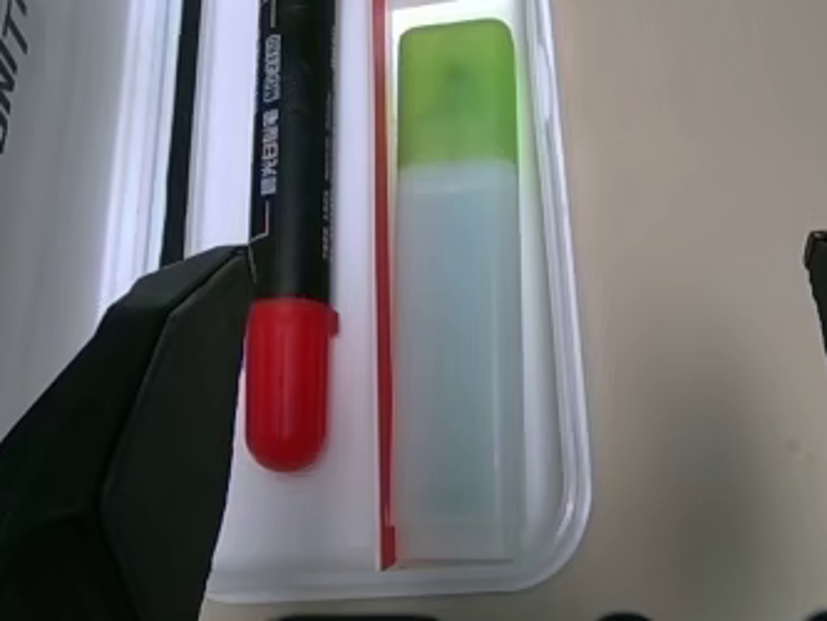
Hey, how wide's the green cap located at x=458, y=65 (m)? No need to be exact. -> It's about 0.03 m across.
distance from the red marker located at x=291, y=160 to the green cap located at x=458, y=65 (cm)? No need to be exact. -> I get 4 cm.
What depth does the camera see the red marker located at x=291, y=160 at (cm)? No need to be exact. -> Roughly 21 cm from the viewpoint.
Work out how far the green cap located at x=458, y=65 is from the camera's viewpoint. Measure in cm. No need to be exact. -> About 22 cm from the camera.
